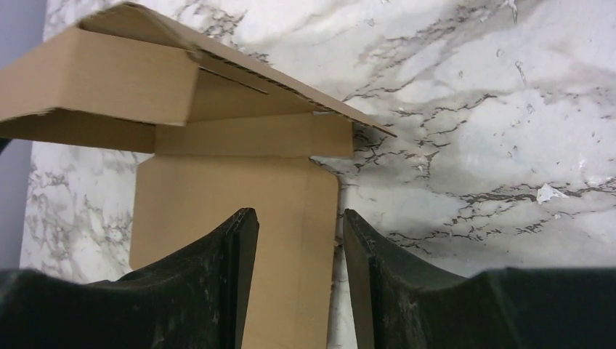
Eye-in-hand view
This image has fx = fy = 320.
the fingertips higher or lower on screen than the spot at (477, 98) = lower
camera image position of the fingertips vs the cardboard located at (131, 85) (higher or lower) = lower
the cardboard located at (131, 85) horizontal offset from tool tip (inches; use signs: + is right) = -2
